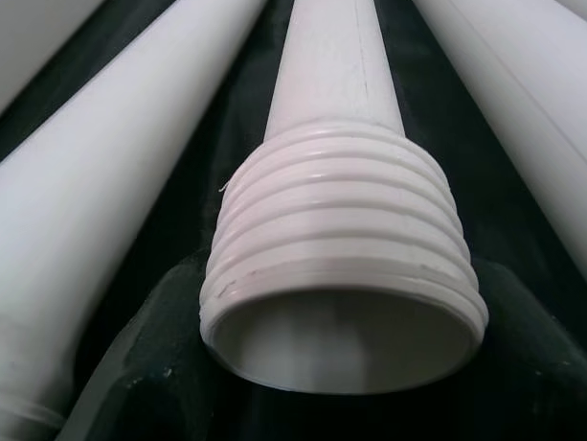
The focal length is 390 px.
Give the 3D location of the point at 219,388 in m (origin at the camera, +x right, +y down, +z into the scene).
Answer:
(-0.014, 0.032, 0.073)

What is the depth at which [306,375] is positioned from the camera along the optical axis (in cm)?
7.3

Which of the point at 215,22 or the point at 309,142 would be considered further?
the point at 215,22

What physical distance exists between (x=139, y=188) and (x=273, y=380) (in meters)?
0.054

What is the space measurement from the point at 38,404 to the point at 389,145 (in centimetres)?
7.1

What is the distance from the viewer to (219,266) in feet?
0.197

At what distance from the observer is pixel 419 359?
6.9 cm

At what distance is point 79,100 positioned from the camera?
0.338 feet

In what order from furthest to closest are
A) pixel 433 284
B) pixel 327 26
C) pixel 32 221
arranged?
pixel 327 26
pixel 32 221
pixel 433 284

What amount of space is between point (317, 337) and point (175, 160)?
66 millimetres

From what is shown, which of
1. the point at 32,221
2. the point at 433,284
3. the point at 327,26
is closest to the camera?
the point at 433,284

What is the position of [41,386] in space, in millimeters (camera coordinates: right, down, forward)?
(-41, 27, 63)

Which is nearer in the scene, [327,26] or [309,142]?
[309,142]

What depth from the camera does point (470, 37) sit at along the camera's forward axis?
135 millimetres

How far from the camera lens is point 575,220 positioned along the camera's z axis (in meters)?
0.086

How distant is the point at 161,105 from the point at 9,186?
0.140ft

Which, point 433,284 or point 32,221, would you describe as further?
point 32,221

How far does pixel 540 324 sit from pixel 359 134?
0.137 ft

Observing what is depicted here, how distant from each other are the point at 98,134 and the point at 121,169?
0.012 metres

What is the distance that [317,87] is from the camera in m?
0.089

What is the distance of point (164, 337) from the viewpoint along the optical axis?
60 millimetres

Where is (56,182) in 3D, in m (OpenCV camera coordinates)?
(-0.051, -0.008, 0.082)

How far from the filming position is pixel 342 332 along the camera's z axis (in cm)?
7.3
